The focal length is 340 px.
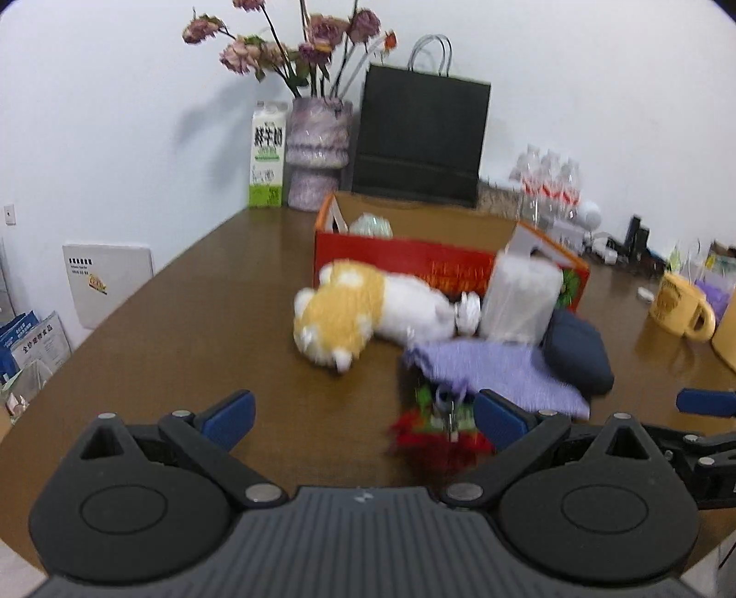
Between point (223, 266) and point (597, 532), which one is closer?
point (597, 532)

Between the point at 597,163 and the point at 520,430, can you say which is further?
the point at 597,163

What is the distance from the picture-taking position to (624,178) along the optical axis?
0.712m

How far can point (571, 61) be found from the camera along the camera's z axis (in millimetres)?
581

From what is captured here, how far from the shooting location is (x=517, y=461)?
0.227 feet

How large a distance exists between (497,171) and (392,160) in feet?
0.951

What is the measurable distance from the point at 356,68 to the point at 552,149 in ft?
1.685

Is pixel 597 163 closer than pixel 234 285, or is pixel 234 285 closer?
pixel 234 285

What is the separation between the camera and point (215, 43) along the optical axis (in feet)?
1.965

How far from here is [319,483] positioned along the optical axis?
0.172 metres

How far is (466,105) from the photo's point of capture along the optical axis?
57.8 cm

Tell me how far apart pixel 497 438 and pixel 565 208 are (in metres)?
0.807

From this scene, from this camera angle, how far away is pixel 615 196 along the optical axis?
741mm

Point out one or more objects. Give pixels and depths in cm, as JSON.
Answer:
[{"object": "milk carton", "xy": [268, 157], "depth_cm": 65.3}, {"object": "red cardboard box", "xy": [441, 272], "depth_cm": 34.8}, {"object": "dark blue pouch", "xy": [577, 352], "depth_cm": 24.5}, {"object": "black paper bag", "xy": [421, 138], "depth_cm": 62.0}, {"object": "pale crinkled ball", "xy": [370, 226], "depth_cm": 45.7}, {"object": "purple cloth", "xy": [497, 373], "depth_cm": 23.4}]

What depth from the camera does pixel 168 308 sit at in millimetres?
308

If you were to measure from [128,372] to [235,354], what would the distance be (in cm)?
9.3

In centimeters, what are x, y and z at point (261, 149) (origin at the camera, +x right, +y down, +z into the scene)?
(-21.5, -33.1, 64.1)

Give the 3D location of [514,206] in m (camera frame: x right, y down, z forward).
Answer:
(0.325, -0.221, 0.678)
